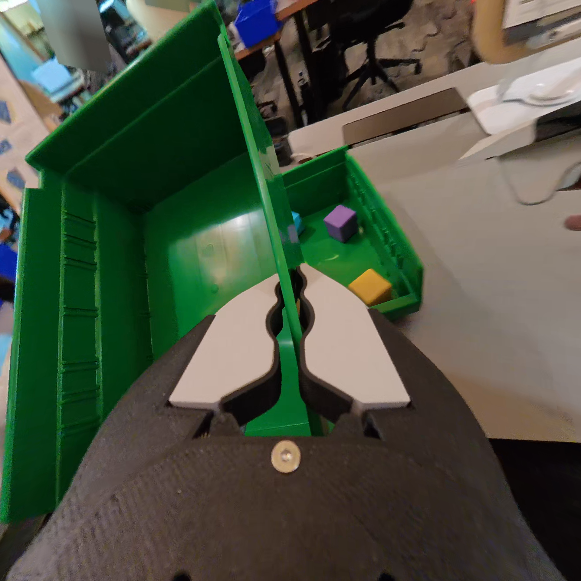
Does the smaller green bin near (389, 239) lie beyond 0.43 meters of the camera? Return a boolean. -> false
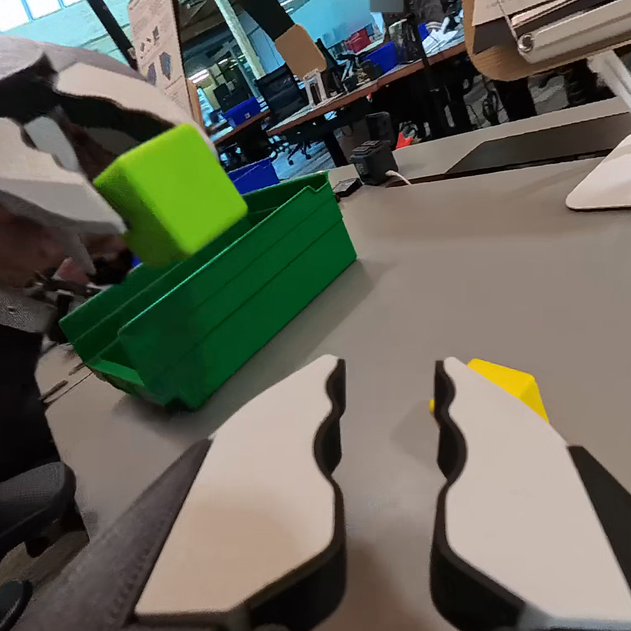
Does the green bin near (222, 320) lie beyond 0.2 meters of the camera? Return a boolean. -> true
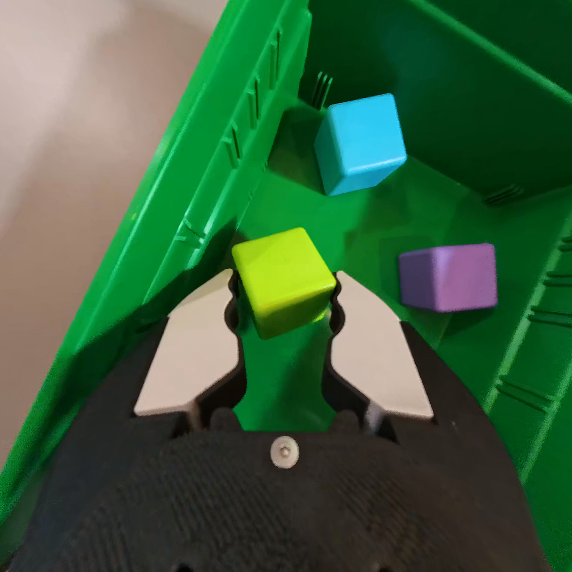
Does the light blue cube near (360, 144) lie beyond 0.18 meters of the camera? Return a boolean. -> false
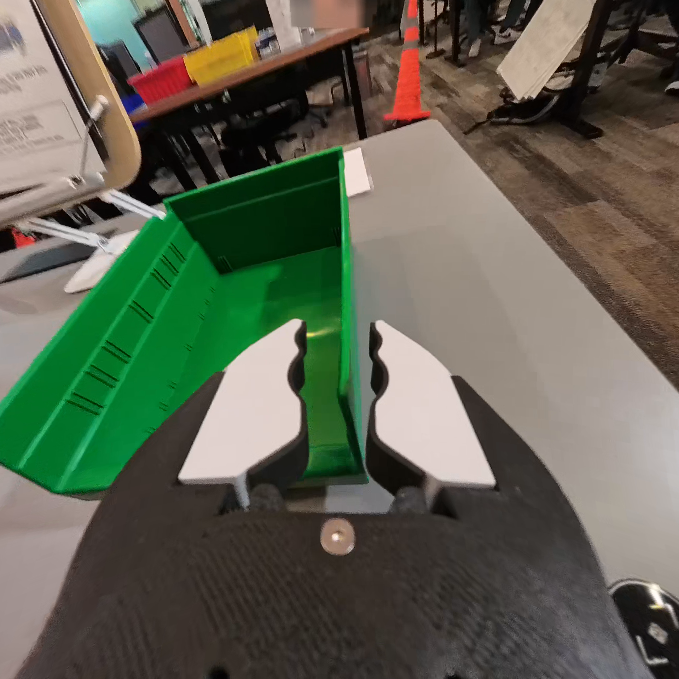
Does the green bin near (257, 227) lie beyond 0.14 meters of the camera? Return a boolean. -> true
